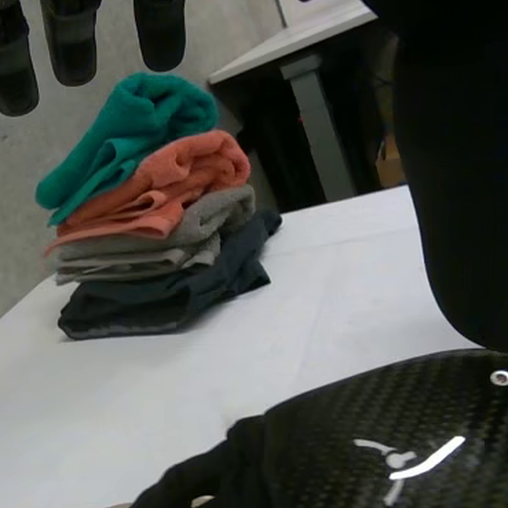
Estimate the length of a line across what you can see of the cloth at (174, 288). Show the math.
Physical size ≈ 24.4 cm
Endpoints: (65, 333), (259, 254)
Size in pixels = √((259 − 65)² + (333 − 254)²) = 209 px
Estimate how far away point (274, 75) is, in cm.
183.7
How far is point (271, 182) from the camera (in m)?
1.986
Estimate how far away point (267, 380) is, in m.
0.428
